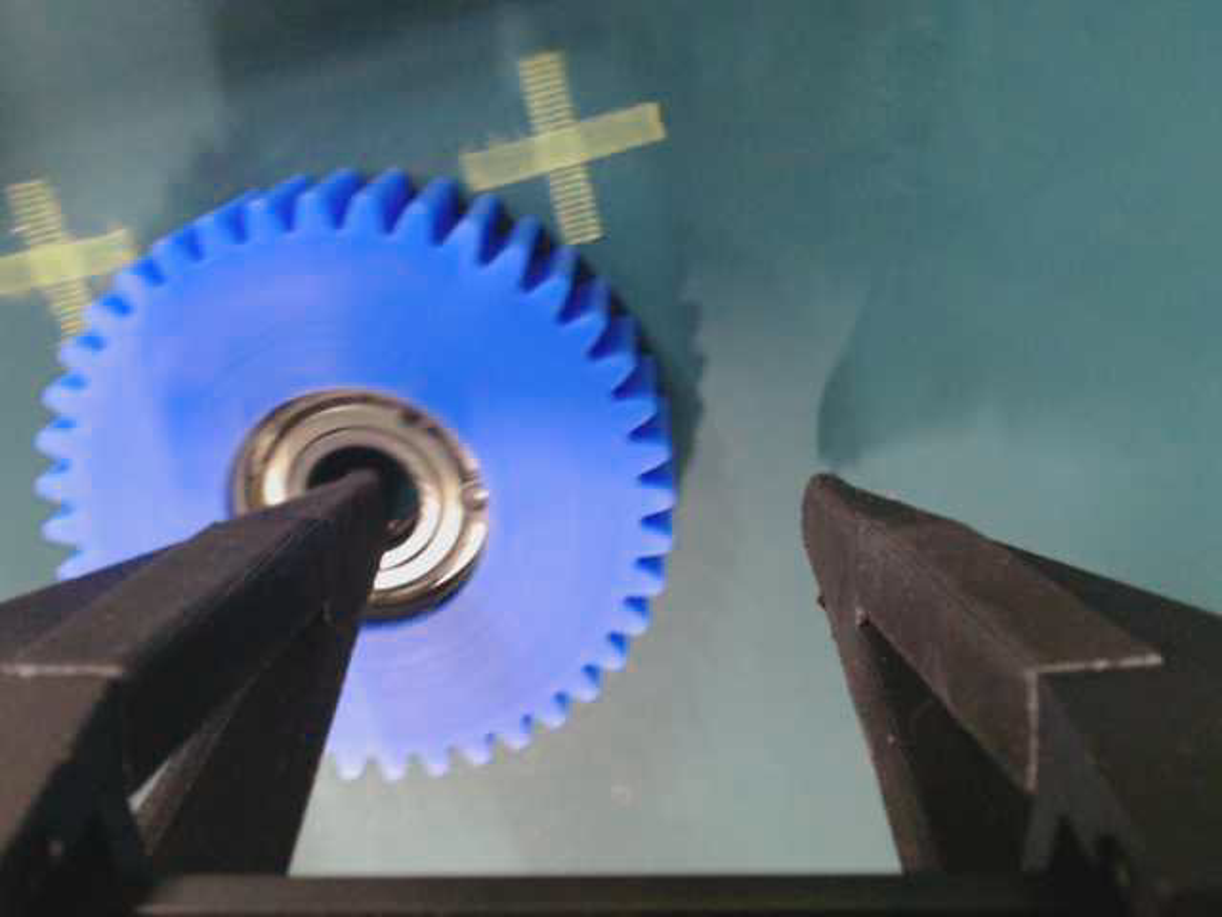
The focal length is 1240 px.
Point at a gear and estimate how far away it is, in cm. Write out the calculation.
Location: (516, 365)
Edge pixels: (121, 273), (637, 635)
Apparent size = sqrt((637 - 121)^2 + (635 - 273)^2) = 630 px
True size: about 8.0 cm
Depth = focal length * true size / apparent size = 1240 * 8.0 / 630 = 15.7 cm
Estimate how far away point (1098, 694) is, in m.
0.086
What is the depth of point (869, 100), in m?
0.160
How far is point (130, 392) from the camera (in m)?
0.157
